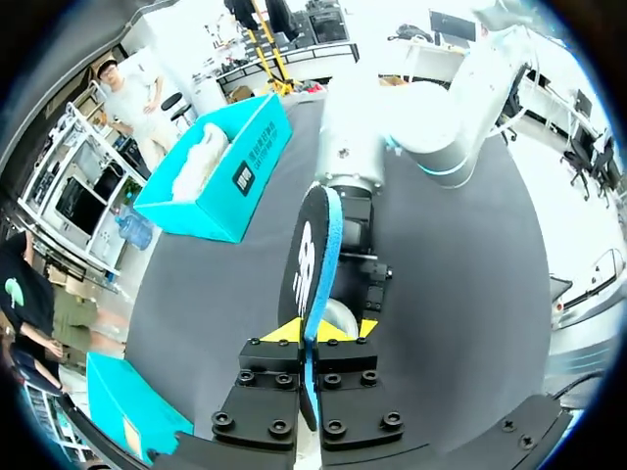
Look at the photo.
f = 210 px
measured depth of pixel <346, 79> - 24 cm
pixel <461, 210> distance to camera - 31 cm
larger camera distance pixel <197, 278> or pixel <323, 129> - pixel <197, 278>
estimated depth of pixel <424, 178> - 36 cm
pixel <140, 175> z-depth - 199 cm
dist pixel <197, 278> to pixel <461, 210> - 55 cm
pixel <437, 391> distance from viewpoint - 19 cm
